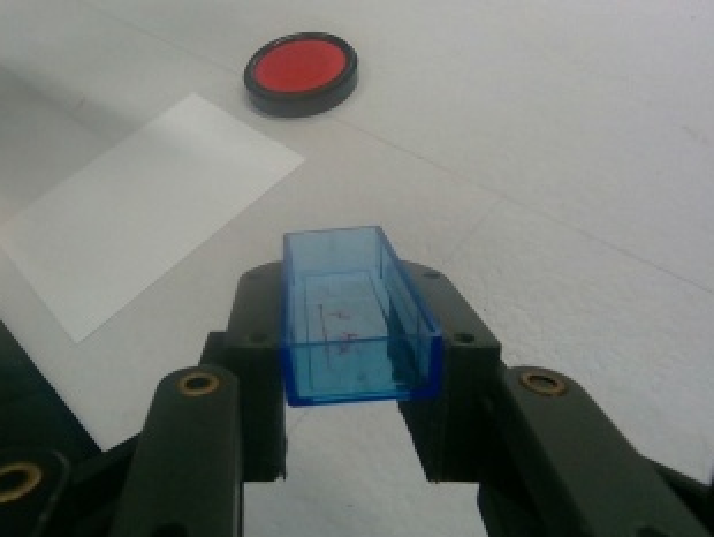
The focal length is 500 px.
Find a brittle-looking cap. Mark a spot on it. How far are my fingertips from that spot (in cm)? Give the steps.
Where the fingertips would meet: pixel (333, 304), depth: about 11.2 cm
Brittle-looking cap: pixel (358, 316), depth: about 8.7 cm
Forward = object depth - fingertip depth = 8.7 - 11.2 = -2.5 cm
Right of the fingertips: about 0.2 cm
Down from the fingertips: about 0.1 cm
Total distance = sqrt(forward^2 + right^2 + down^2) = sqrt((-2.5)^2 + 0.2^2 + 0.1^2) = 2.5 cm
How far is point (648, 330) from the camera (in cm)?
18.6
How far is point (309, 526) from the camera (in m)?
0.167
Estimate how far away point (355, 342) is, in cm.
7.7
